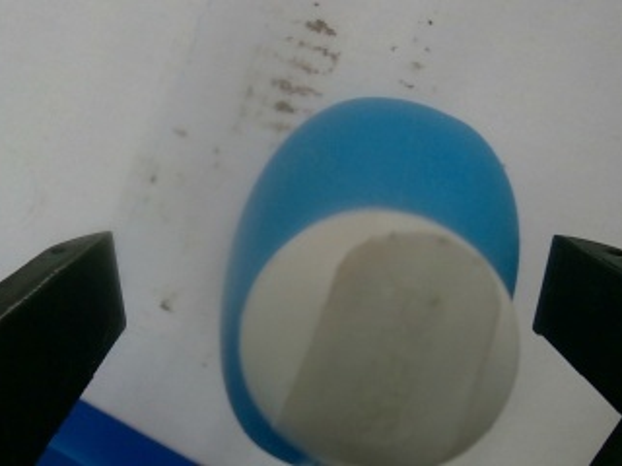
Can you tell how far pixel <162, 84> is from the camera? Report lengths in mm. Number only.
233
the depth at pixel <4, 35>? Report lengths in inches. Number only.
9.3
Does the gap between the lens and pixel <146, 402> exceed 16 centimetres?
Yes.
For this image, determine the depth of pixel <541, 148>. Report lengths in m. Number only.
0.223
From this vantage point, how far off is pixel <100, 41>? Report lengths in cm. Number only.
23.3
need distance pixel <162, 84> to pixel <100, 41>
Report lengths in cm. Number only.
4.4
